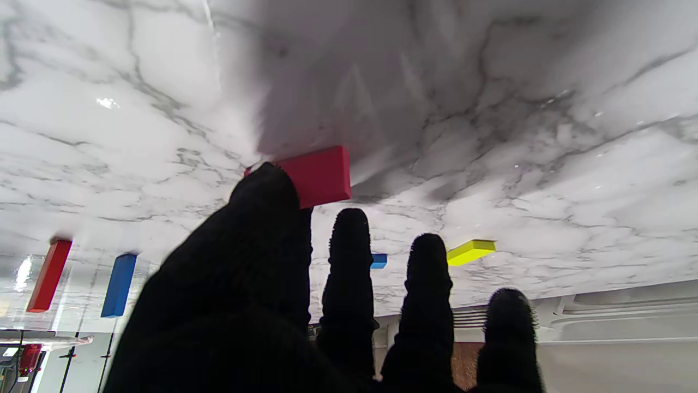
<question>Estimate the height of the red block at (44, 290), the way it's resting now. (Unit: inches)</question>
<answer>1.6 inches</answer>
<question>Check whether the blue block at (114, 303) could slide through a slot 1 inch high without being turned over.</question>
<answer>Nope</answer>
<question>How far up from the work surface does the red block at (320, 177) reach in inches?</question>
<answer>0.6 inches</answer>
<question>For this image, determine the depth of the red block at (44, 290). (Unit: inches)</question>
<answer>6.9 inches</answer>
